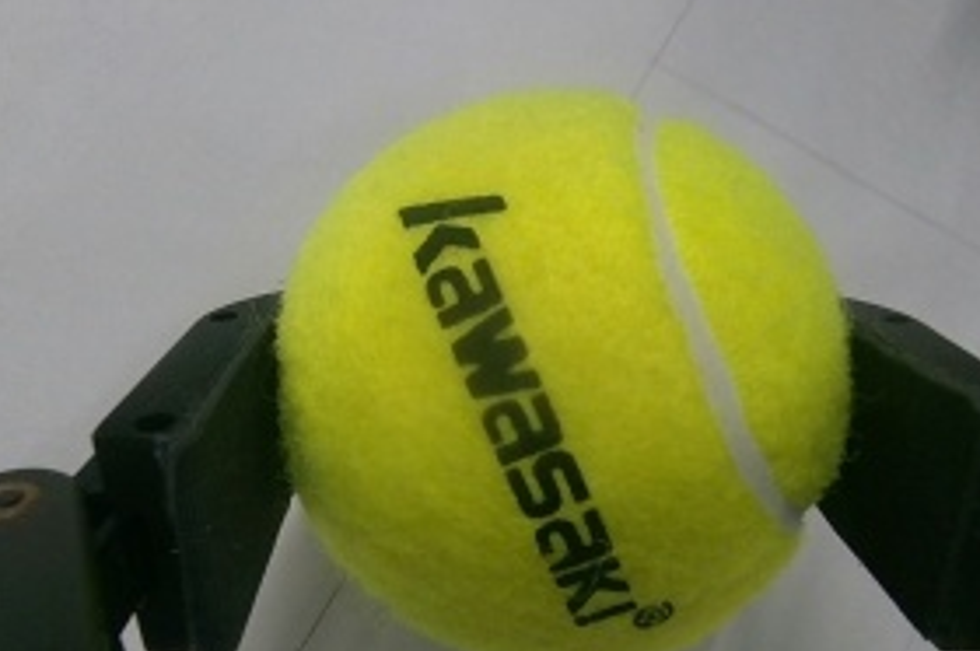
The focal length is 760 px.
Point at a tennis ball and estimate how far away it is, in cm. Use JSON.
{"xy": [565, 376], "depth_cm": 7.4}
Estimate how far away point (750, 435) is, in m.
0.076
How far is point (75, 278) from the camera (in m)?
0.129
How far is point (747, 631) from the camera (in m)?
0.130
